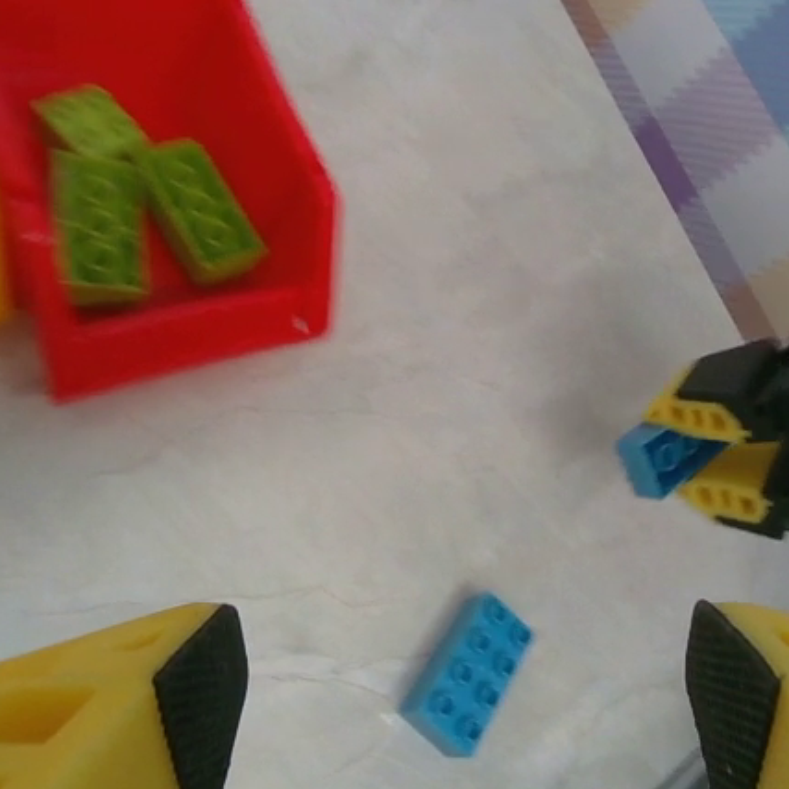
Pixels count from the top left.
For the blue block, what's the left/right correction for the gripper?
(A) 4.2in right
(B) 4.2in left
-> A
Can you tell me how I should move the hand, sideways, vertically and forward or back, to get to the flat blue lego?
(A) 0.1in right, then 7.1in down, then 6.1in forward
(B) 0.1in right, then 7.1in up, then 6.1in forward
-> A
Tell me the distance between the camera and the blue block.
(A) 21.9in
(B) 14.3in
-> B
